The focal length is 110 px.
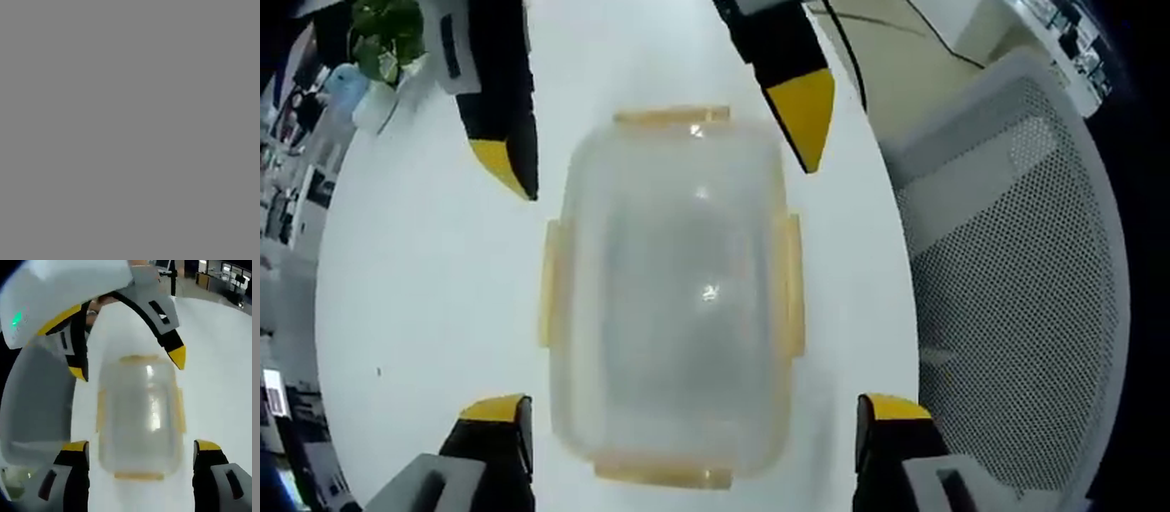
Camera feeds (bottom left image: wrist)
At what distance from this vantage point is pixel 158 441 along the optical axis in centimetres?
17.5

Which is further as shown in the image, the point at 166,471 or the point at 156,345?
the point at 156,345

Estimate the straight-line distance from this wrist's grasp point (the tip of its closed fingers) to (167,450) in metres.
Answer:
0.082

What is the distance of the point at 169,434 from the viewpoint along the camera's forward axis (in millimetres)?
176

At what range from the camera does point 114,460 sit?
178mm

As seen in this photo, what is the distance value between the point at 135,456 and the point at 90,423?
0.116 metres

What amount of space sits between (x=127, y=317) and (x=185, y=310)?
9.44 inches

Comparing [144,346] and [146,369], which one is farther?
[144,346]

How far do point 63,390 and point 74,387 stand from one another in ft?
0.122

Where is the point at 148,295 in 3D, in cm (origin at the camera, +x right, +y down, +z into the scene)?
(1.4, -7.0, 6.2)

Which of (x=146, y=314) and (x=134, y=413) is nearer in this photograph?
(x=146, y=314)

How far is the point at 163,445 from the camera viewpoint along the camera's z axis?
0.559 feet

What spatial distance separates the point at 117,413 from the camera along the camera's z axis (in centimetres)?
21.6

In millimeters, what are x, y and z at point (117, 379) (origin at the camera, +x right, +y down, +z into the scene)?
(-20, -15, 250)

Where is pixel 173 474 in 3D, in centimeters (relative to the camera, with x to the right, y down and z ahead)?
(8.0, 16.0, 14.0)

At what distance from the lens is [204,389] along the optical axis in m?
0.191

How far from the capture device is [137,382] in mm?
235

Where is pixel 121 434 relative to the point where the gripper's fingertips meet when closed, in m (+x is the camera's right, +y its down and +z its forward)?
(-0.038, 0.033, 0.073)

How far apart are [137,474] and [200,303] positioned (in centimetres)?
72.2

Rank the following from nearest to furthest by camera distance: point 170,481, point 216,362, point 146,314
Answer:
1. point 146,314
2. point 170,481
3. point 216,362

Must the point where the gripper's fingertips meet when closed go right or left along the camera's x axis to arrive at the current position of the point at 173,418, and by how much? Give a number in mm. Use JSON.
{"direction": "right", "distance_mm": 59}

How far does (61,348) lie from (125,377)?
16.0 centimetres

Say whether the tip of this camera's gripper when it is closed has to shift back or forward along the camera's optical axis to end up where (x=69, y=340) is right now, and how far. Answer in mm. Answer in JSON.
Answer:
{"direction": "back", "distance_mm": 26}

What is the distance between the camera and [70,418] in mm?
261

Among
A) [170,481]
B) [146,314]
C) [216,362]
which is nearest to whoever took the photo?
[146,314]

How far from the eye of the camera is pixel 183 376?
0.216 meters

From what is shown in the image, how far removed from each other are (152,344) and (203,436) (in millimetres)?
246
